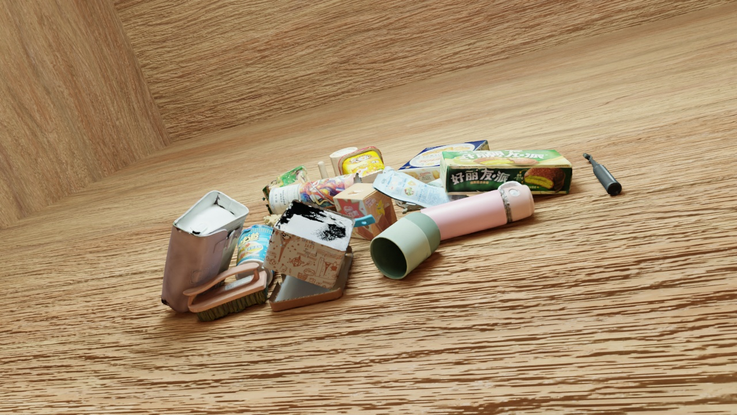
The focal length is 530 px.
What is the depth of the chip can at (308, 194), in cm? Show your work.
Edges: (268, 197), (358, 180)
Real span across the view ≈ 21.3 cm
Span in pixels = √((358 − 268)² + (197 − 180)²) = 92 px
Distance = focal length × real span / span in pixels = 530 × 21.3 / 92 = 122.7 cm
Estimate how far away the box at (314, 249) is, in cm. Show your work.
Edges: (296, 200), (296, 307)
Real span across the view ≈ 19.4 cm
Span in pixels = 307 − 200 = 107 px
Distance = focal length × real span / span in pixels = 530 × 19.4 / 107 = 96.1 cm
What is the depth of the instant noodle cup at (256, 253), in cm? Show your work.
Edges: (270, 226), (267, 286)
Real span across the view ≈ 11.6 cm
Span in pixels = √((270 − 267)² + (286 − 226)²) = 60 px
Distance = focal length × real span / span in pixels = 530 × 11.6 / 60 = 102.5 cm
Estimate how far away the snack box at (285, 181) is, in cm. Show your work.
Edges: (266, 205), (305, 167)
Real span across the view ≈ 14.2 cm
Span in pixels = √((305 − 266)² + (205 − 167)²) = 54 px
Distance = focal length × real span / span in pixels = 530 × 14.2 / 54 = 139.4 cm
